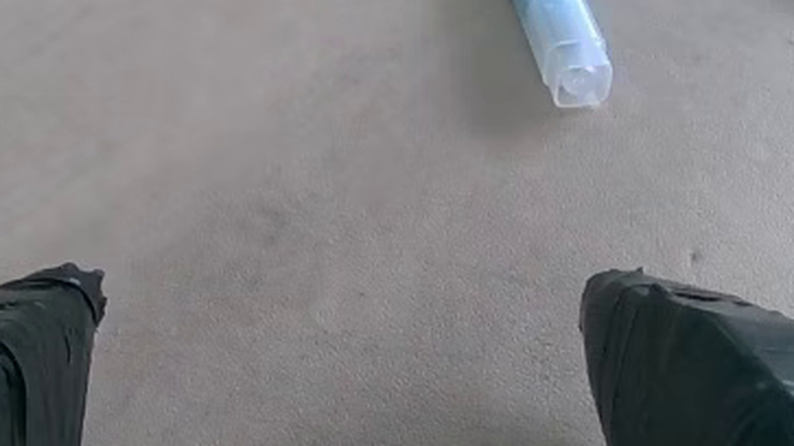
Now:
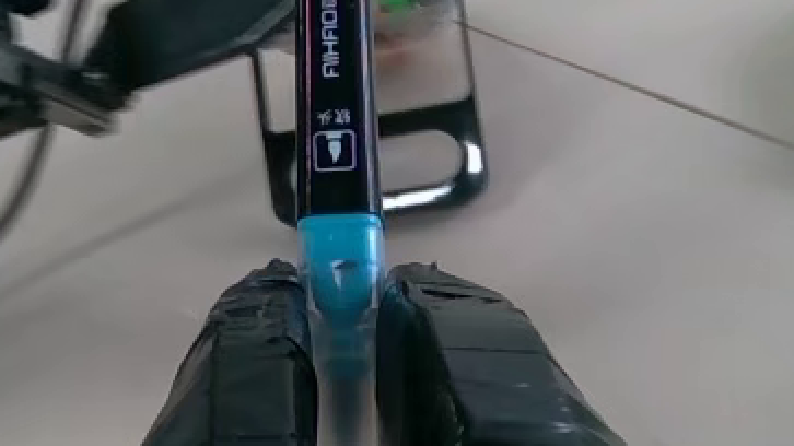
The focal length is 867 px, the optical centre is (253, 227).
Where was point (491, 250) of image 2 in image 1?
out of view
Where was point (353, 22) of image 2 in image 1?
moved
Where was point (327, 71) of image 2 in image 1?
moved
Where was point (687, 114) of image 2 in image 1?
out of view
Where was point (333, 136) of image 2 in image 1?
moved
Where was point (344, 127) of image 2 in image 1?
moved
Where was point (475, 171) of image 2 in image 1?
out of view
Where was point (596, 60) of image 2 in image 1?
out of view
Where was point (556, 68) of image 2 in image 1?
out of view
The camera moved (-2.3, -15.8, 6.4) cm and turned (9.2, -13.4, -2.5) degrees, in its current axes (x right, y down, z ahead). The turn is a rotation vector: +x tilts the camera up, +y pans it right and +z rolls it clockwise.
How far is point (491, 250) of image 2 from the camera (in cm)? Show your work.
Same point in image 1: out of view, so can't triangulate
Estimated depth ≈ 27.5 cm
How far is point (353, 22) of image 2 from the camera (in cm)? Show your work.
Same point in image 1: it moved, so can't triangulate
Estimated depth ≈ 10.9 cm
